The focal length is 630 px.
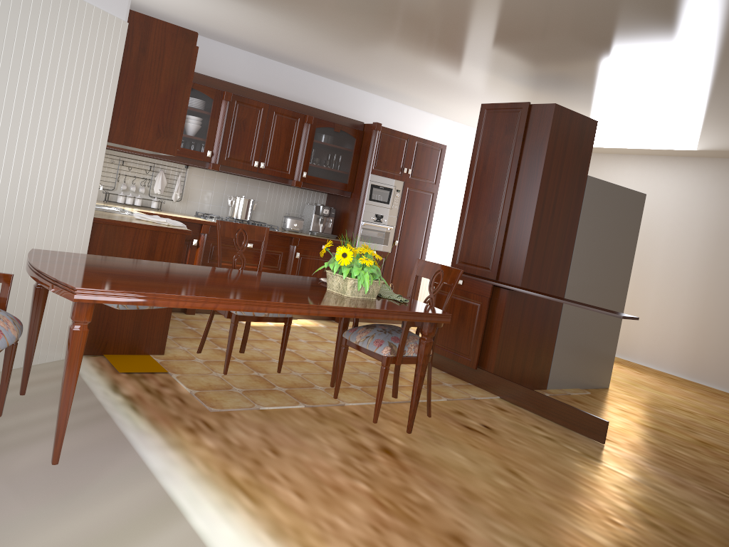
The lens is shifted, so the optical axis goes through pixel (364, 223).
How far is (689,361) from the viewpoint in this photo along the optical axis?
6894 millimetres

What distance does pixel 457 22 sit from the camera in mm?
4058

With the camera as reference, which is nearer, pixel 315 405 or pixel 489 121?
pixel 315 405

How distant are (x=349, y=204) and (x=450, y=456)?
3.58 metres

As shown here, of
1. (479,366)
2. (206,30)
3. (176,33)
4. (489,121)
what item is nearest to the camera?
(176,33)

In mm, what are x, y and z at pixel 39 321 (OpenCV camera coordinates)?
(-1239, 375, 2400)

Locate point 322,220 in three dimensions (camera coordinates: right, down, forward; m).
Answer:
(-0.42, -0.03, 6.29)

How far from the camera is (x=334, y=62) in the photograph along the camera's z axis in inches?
229

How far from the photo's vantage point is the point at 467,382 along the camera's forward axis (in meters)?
4.80

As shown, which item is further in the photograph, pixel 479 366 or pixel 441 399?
pixel 479 366

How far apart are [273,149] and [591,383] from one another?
11.5ft

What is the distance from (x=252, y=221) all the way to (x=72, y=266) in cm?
412

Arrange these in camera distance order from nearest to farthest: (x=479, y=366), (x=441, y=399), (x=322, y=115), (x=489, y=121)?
(x=441, y=399) < (x=479, y=366) < (x=489, y=121) < (x=322, y=115)

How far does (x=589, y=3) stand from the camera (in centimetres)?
336

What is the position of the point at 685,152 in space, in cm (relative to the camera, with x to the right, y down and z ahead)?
(355, -79, 697)

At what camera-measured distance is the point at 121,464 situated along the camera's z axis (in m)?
2.44

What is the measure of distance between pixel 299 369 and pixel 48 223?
1.85 meters

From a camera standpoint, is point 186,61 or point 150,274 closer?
point 150,274

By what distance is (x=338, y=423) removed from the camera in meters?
3.37

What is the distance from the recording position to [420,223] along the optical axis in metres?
6.86

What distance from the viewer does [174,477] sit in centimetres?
242

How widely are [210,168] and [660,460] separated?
4.01 metres

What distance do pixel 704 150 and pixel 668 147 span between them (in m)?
0.36
